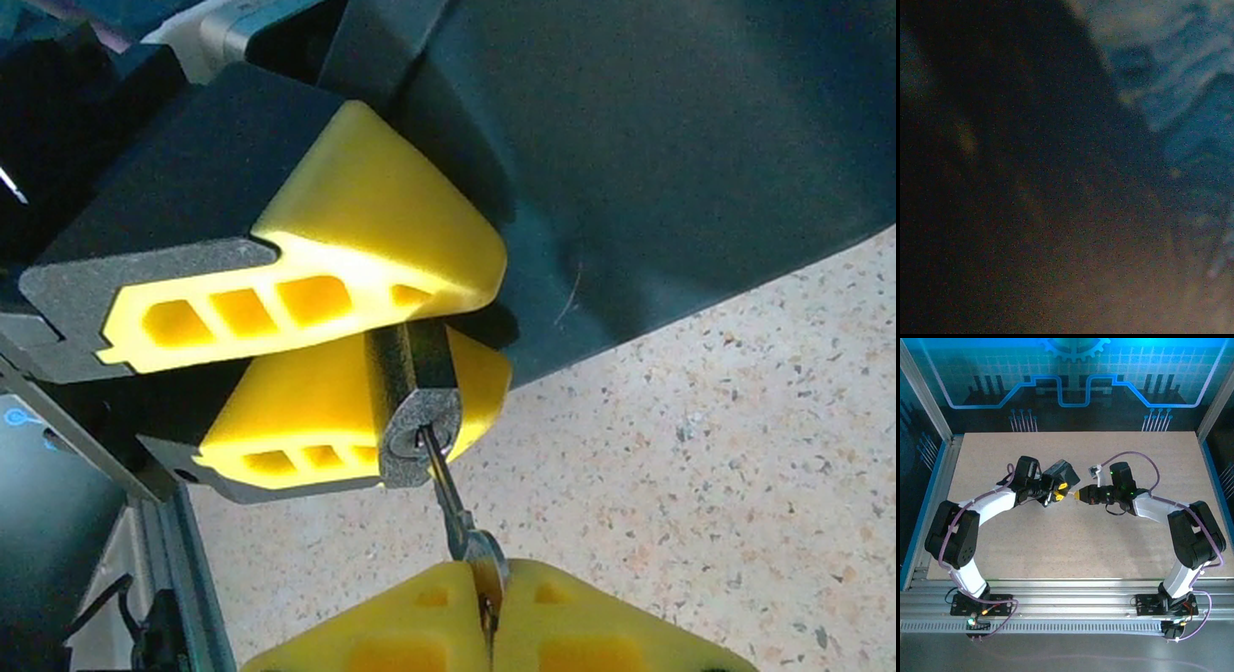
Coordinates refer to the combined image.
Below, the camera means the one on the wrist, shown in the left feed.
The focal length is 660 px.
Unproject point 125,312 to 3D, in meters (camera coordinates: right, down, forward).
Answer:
(-0.050, -0.004, 0.106)

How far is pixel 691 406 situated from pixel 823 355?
45mm

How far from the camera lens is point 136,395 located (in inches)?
5.52

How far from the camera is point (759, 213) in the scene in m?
0.08

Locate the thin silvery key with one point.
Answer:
[450, 497]

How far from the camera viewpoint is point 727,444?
204 mm

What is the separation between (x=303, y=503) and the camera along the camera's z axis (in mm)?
414

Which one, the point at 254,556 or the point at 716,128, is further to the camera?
the point at 254,556

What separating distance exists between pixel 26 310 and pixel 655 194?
0.324 feet

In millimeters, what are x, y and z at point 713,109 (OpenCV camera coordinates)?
(32, -27, 78)

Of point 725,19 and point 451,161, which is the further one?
point 451,161

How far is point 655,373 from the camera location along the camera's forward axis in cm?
23.5

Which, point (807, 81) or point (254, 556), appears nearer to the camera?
point (807, 81)

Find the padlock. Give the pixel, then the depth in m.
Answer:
(416, 406), 0.106 m

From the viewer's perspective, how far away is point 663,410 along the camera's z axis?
0.743 feet

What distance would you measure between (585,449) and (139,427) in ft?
0.53

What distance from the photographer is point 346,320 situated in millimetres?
109

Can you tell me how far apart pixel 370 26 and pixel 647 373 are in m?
0.17

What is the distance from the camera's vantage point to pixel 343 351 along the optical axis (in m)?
0.14

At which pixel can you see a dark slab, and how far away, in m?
(700, 110), 0.079 m
